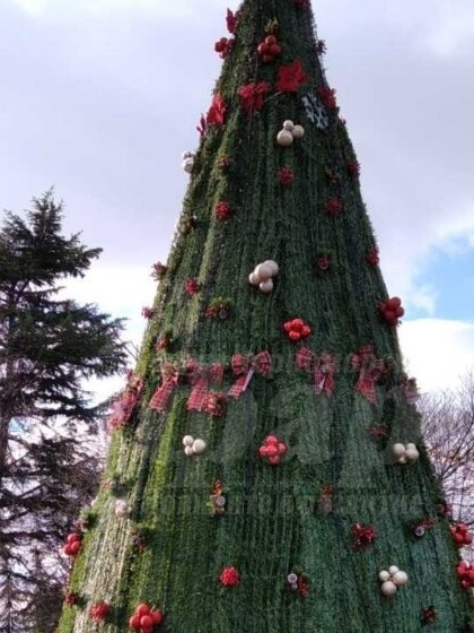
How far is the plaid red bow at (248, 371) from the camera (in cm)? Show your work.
Edges: (237, 353), (237, 398)
Physical size ≈ 27.4 cm
Apparent size = 398 - 353 = 45 px
Focal length ≈ 930 px
Distance = focal length · physical size / apparent size = 930 · 27.4 / 45 = 566.3 cm
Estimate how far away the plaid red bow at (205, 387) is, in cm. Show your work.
Edges: (210, 364), (210, 413)
Physical size ≈ 30.4 cm
Apparent size = 413 - 364 = 49 px
Distance = focal length · physical size / apparent size = 930 · 30.4 / 49 = 577.0 cm
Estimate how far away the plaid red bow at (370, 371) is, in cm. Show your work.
Edges: (370, 346), (370, 404)
Physical size ≈ 36.6 cm
Apparent size = 404 - 346 = 58 px
Distance = focal length · physical size / apparent size = 930 · 36.6 / 58 = 586.9 cm
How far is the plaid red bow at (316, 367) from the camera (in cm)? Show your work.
Edges: (325, 351), (325, 395)
Physical size ≈ 26.7 cm
Apparent size = 395 - 351 = 44 px
Distance = focal length · physical size / apparent size = 930 · 26.7 / 44 = 564.3 cm
